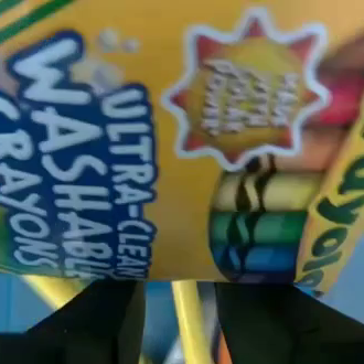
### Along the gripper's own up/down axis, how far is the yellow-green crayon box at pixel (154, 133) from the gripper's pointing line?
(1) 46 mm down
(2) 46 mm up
(2)

